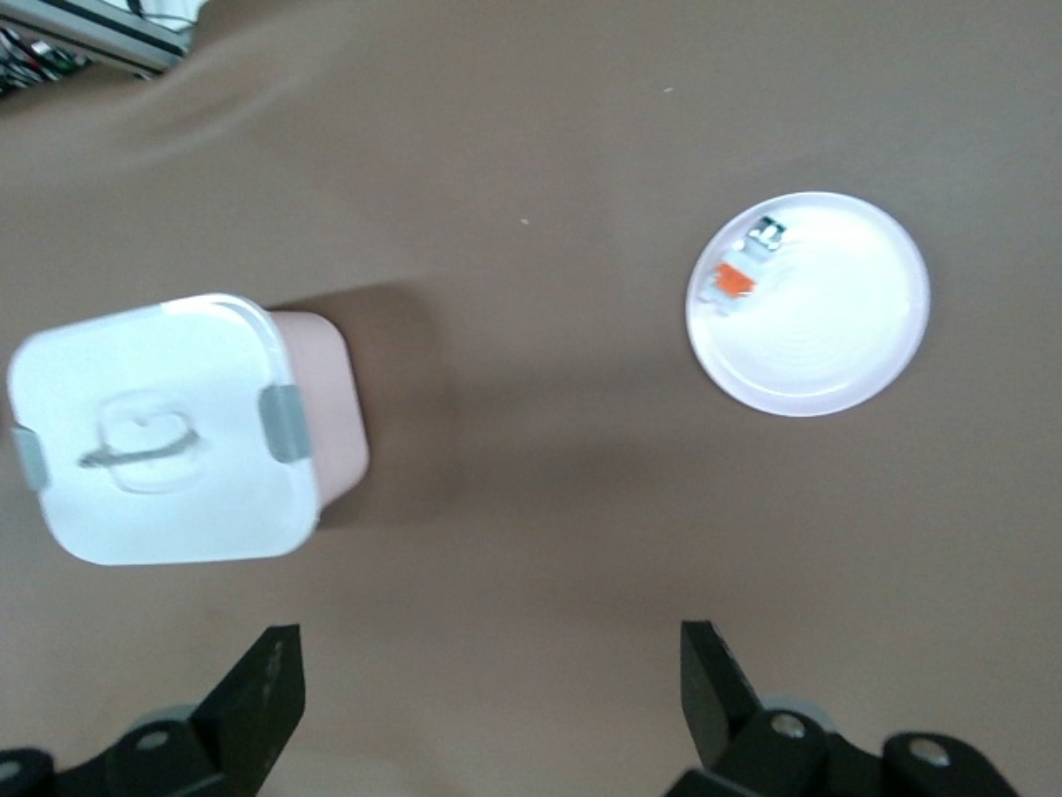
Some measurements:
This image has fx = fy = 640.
**Where along the depth axis is the white plate at column 827, row 331, counting from the camera? Roughly is fine.**
roughly 54 centimetres

**i wonder if the white plate at column 827, row 331 is wider than 8 centimetres
Return a boolean.**
true

